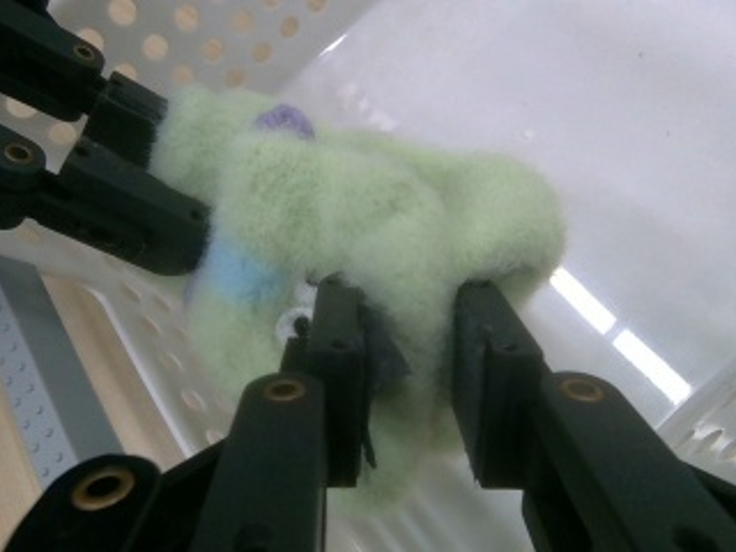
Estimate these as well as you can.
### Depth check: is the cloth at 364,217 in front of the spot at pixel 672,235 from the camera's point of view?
yes

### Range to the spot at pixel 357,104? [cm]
about 20.5 cm

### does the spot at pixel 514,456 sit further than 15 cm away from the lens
no

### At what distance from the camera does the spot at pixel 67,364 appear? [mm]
about 116 mm

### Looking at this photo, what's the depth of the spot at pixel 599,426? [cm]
about 6.2 cm

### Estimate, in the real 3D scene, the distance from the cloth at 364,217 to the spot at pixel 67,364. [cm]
about 8.1 cm

